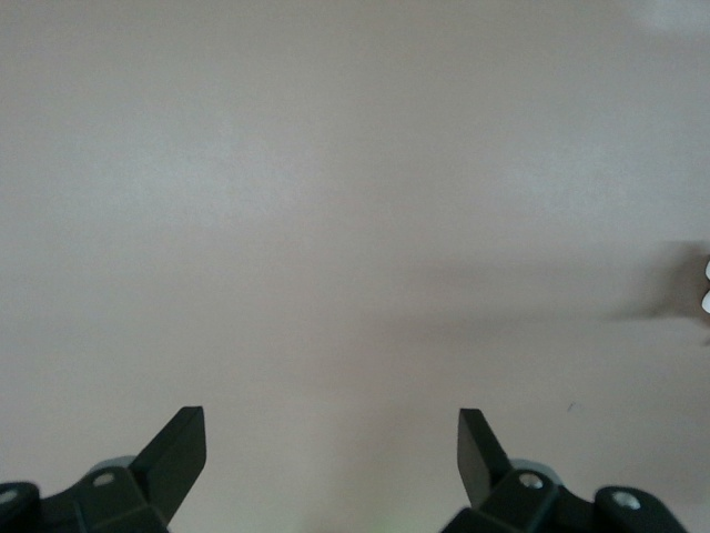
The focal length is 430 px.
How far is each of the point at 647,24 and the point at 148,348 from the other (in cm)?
88.2

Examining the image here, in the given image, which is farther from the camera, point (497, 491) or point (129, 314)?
point (129, 314)

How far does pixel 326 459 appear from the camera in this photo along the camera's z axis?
0.693 m

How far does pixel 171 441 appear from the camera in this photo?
127 mm

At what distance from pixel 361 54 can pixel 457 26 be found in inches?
5.67

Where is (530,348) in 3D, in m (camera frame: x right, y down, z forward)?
(0.272, 0.121, 0.677)

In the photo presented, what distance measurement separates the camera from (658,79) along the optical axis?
2.058 feet

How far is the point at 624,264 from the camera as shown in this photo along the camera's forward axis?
66.3 cm

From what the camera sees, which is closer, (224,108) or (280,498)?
(224,108)

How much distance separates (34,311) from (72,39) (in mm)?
400

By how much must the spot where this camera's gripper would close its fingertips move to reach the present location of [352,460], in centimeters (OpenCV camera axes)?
(0.0, 24.4, 53.0)

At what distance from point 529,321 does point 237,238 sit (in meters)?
0.467

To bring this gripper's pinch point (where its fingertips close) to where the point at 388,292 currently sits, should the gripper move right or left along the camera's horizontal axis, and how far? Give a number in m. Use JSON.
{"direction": "right", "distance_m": 0.057}

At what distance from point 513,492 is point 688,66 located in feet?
2.542

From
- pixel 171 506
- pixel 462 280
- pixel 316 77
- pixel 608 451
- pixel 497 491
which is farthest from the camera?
pixel 608 451

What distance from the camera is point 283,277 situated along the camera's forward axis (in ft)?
2.138

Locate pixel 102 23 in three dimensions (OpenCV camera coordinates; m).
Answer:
(-0.359, -0.347, 0.598)

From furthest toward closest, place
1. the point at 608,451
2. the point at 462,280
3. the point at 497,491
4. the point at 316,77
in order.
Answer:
the point at 608,451 > the point at 462,280 > the point at 316,77 > the point at 497,491

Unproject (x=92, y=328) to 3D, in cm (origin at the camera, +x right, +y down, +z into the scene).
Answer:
(-40.8, 8.7, 65.4)

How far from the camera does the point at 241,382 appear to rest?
0.672 meters

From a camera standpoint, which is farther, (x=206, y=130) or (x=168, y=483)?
(x=206, y=130)

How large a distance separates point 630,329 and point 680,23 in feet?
1.489

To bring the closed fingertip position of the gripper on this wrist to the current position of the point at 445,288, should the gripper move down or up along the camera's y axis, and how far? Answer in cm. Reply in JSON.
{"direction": "up", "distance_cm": 3.6}

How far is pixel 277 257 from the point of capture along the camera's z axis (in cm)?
64.7

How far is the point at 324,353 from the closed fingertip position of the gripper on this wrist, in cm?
51.1

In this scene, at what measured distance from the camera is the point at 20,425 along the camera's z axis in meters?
0.671

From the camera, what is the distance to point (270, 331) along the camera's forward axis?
26.08 inches
